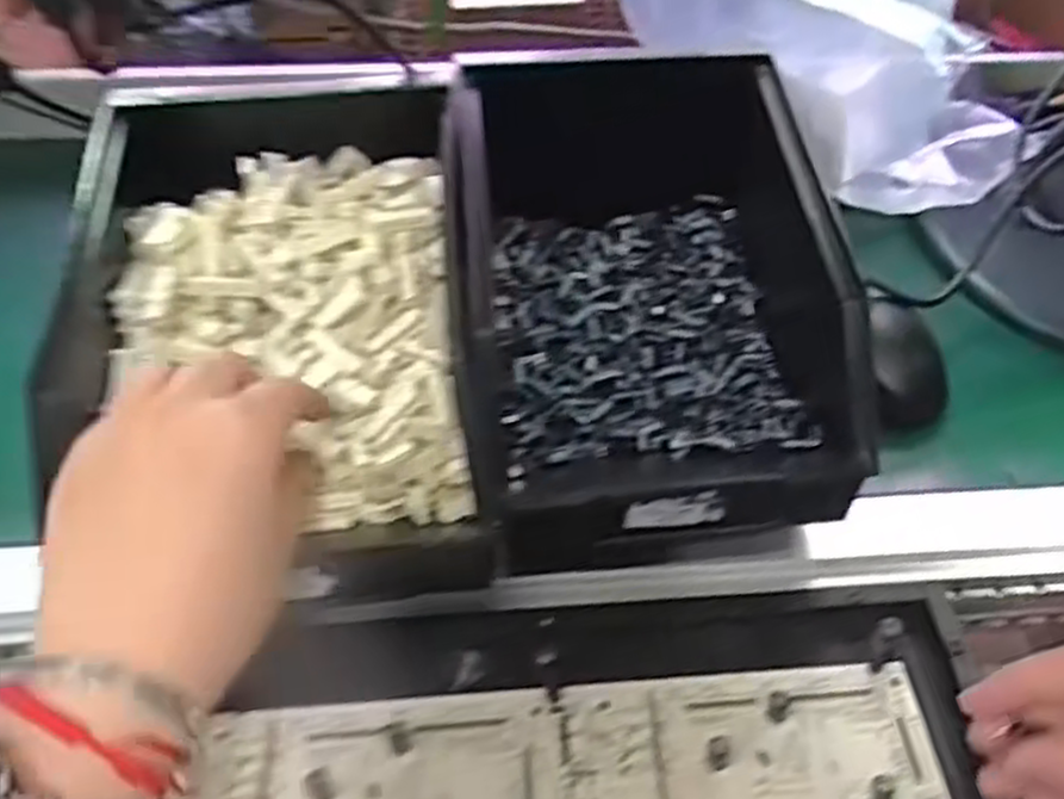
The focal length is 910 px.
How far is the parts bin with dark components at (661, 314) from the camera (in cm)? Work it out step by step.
Edge pixels: (661, 56), (661, 560)
True span ≈ 23.4 cm
Span in the image = 560 - 56 = 504 px
Distance = focal length · true span / span in the image = 910 · 23.4 / 504 = 42.2 cm
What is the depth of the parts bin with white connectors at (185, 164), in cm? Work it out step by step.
Edge pixels: (301, 84), (301, 597)
True span ≈ 21.6 cm
Span in the image = 597 - 84 = 513 px
Distance = focal length · true span / span in the image = 910 · 21.6 / 513 = 38.3 cm
